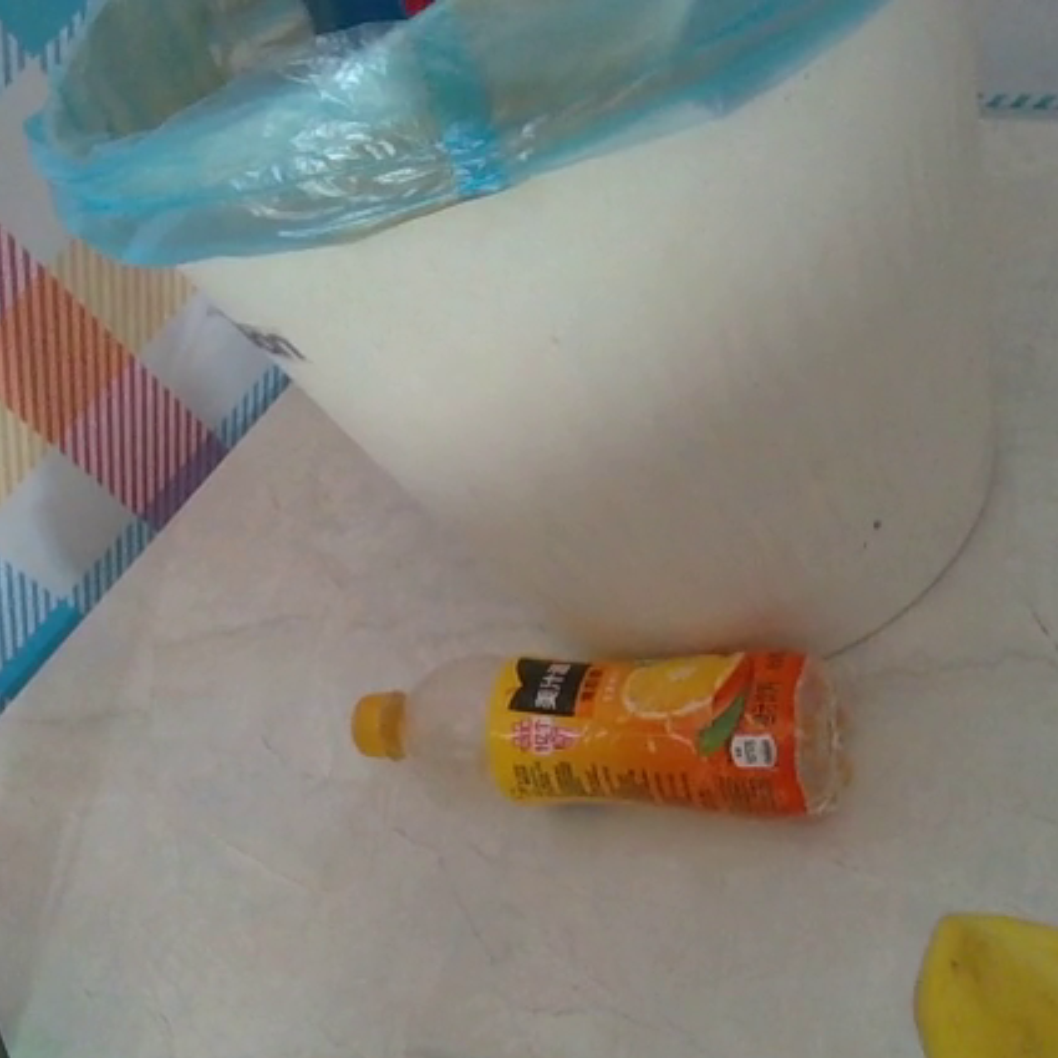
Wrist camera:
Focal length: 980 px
Q: What's the actual width across the label located at (693, 733) in cm? Roughly is fine.
A: I'd estimate 5 centimeters.
Q: What's the physical length of the label located at (693, 733) in cm? Roughly is fine.
A: Around 12 centimeters, longest side.
